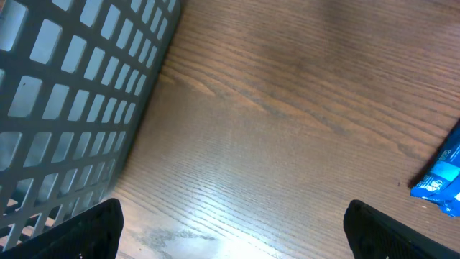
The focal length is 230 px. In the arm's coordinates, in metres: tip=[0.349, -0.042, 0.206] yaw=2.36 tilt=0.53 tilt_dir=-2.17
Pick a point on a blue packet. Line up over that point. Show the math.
Blue packet: pixel (436, 189)
Spot straight below the gripper: (246, 165)
Error right in the image: about 0.220 m
Error up in the image: about -0.020 m
Image right, in the arm's axes = (cos(yaw), sin(yaw)) = (cos(2.36), sin(2.36)) = (-0.710, 0.704)
Image up, in the arm's axes = (-sin(yaw), cos(yaw)) = (-0.704, -0.710)
Move = error right * image right + error up * image up = 0.220 * (-0.710, 0.704) + (-0.020) * (-0.704, -0.710) = (-0.142, 0.169) m
New position = tip + move = (0.349, -0.042) + (-0.142, 0.169) = (0.207, 0.127) m
Length of the move = sqrt((-0.142)^2 + 0.169^2) = 0.221 m
Lined up to begin with (within 0.02 m)? 0.221 >= 0.02, so no
